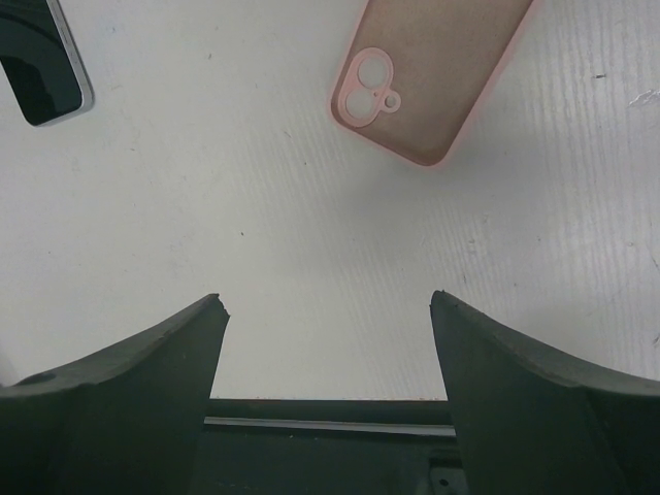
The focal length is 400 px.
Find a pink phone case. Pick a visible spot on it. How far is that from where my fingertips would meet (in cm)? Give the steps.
Where the fingertips would meet: pixel (327, 300), depth ≈ 14.9 cm
Pink phone case: pixel (425, 59), depth ≈ 20.3 cm
Forward = object depth - fingertip depth = 20.3 - 14.9 = 5.4 cm
Right of the fingertips ≈ 4.9 cm
Down from the fingertips ≈ -11.6 cm
Straight-line distance = sqrt(forward^2 + right^2 + down^2) = sqrt(5.4^2 + 4.9^2 + (-11.6)^2) = 13.7 cm
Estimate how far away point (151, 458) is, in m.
0.089
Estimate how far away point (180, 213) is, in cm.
30.3
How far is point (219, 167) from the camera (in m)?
0.276
